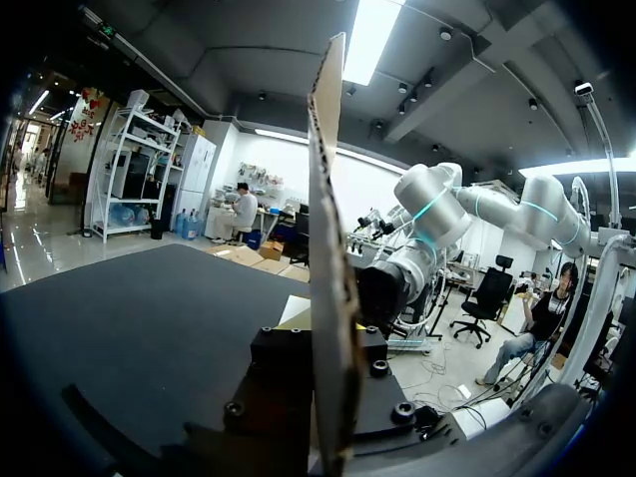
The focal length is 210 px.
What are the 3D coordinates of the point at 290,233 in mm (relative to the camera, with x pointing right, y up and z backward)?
(-564, 111, -4237)

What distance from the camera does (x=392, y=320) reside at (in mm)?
294

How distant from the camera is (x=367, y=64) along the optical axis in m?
1.391

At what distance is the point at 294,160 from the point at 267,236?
6.494ft

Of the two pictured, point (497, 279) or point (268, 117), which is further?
point (268, 117)

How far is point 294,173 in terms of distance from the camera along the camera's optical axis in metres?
4.878

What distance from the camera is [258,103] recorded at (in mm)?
4143

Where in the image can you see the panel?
[327,249]

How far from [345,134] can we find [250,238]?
302.6cm

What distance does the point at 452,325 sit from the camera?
2.426m

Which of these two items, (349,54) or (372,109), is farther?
(372,109)

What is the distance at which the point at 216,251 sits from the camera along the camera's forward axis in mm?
1419

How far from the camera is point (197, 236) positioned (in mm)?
3497

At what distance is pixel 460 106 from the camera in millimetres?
2345

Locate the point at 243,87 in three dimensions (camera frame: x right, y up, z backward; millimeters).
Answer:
(-1691, 3377, -3616)

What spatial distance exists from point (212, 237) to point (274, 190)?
190.6 cm

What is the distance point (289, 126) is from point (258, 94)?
1142 millimetres

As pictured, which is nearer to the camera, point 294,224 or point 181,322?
point 181,322
